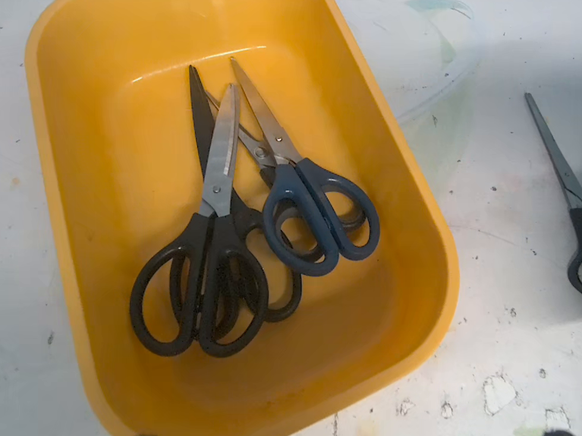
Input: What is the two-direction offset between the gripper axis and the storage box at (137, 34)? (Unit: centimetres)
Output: 13.4 cm to the left, then 6.4 cm up.
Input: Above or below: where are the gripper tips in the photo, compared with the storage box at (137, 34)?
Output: Below.
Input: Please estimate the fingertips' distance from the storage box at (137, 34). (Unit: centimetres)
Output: 25.5 cm.
